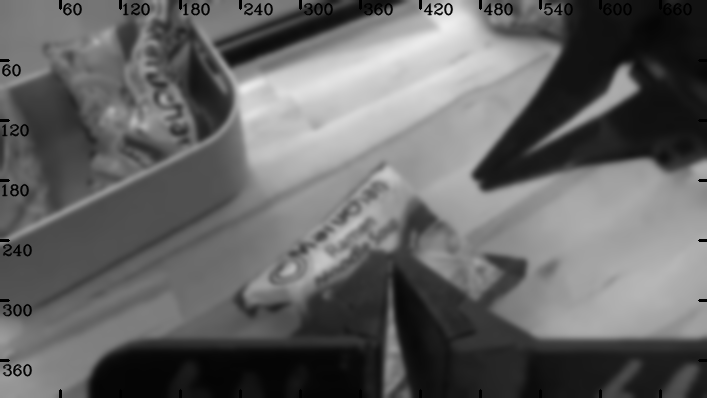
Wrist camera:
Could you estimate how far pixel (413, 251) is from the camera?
8 inches
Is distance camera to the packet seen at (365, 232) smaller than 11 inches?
Yes
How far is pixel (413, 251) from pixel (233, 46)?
9 inches
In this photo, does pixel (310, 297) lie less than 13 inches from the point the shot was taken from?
Yes
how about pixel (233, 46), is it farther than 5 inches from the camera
Yes
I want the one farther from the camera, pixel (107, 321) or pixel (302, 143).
Pixel (302, 143)
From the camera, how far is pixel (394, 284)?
4 inches
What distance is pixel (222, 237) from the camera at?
9 inches
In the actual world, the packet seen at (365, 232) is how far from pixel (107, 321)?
6 inches
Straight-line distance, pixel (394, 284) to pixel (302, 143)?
8 inches
